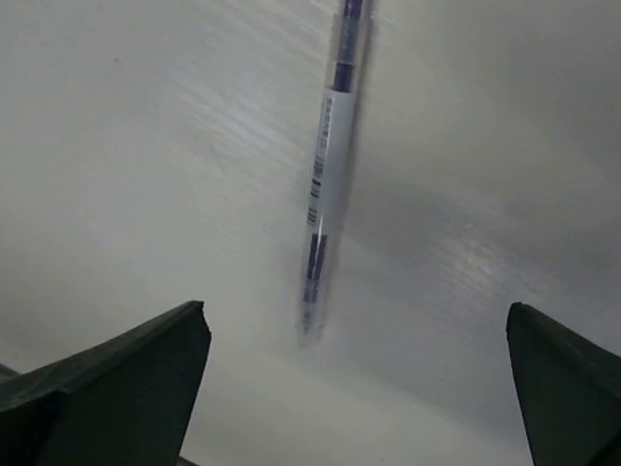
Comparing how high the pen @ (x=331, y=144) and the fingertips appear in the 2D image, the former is higher.
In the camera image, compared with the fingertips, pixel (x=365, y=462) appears lower.
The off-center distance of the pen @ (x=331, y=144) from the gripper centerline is 1 cm left.
